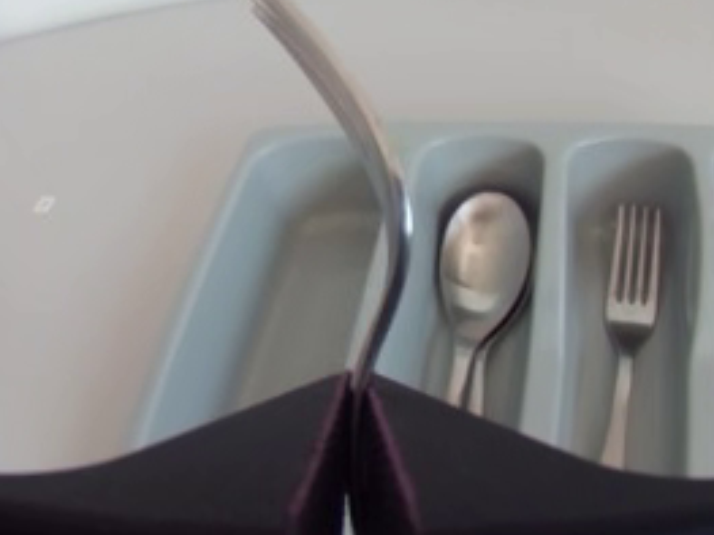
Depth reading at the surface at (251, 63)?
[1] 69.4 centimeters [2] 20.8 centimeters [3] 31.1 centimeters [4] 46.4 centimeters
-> [4] 46.4 centimeters
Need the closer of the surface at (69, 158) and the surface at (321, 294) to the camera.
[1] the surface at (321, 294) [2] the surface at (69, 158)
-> [1] the surface at (321, 294)
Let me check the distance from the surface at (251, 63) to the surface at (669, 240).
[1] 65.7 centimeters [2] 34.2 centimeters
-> [2] 34.2 centimeters
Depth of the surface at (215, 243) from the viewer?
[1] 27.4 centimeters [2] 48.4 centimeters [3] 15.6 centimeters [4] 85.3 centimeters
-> [1] 27.4 centimeters
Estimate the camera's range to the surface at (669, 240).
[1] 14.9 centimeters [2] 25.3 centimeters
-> [2] 25.3 centimeters
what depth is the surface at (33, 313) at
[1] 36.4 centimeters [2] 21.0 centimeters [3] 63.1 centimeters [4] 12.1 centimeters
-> [1] 36.4 centimeters
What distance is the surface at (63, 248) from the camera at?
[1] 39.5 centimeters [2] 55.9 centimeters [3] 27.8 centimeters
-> [1] 39.5 centimeters
